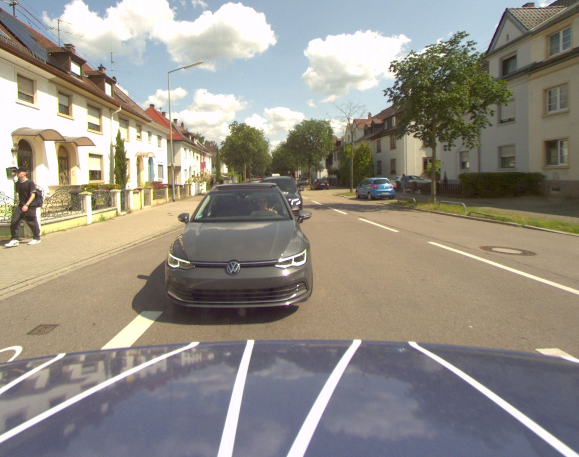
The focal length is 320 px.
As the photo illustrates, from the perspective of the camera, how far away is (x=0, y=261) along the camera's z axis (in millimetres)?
5769

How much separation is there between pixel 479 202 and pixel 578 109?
6.52 meters

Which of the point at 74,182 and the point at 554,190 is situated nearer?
the point at 74,182

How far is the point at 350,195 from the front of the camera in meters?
26.1

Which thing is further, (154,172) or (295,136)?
(295,136)

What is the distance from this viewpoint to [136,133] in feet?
73.6

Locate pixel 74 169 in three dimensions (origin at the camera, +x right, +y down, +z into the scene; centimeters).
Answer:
(-1117, -298, 1472)

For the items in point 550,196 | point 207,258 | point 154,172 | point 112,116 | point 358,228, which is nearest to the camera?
point 207,258

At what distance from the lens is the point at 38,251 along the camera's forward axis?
21.7ft

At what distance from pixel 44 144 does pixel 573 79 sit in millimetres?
26357

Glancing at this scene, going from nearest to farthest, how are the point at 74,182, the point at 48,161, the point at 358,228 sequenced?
the point at 358,228 → the point at 48,161 → the point at 74,182

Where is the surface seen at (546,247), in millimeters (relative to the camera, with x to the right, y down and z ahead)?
(5803, 349, 8212)

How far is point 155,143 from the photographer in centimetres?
2685

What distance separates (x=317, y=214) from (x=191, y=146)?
109ft

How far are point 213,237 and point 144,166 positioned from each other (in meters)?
23.7

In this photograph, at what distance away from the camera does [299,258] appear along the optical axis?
3.72 m

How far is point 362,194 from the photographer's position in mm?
22753

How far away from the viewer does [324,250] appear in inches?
295

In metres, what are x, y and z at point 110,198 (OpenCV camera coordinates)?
(-6.93, -1.11, 11.29)

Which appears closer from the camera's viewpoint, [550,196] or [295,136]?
[550,196]

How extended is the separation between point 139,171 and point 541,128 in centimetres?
2721

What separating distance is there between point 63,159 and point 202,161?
37524 millimetres

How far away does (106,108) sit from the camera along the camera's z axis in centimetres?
1760
